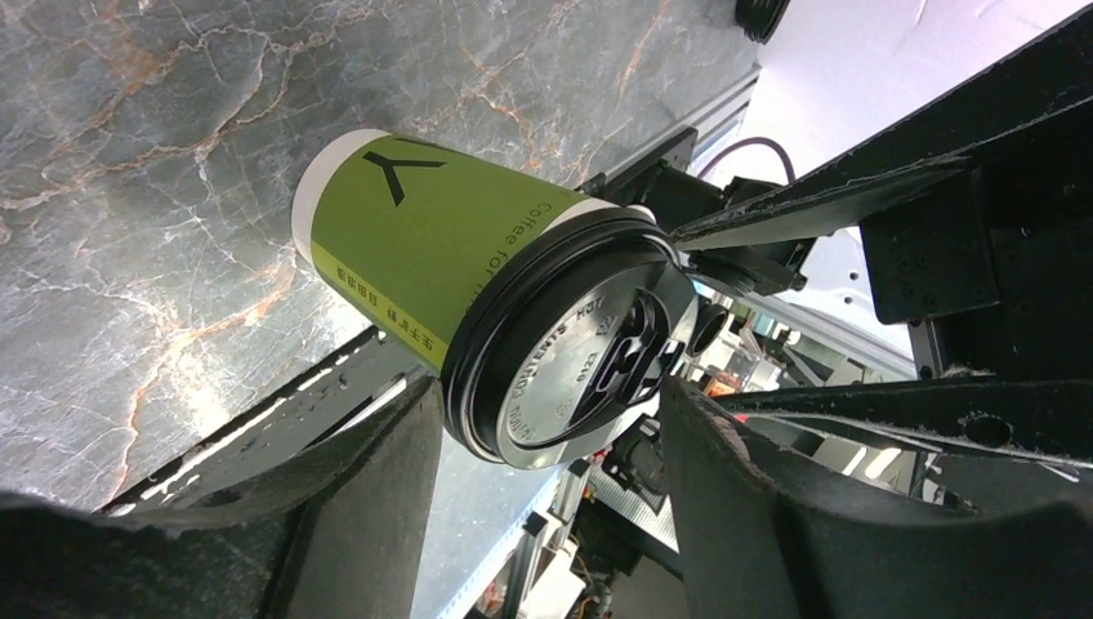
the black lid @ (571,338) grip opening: 0.082 m
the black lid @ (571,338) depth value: 0.152 m
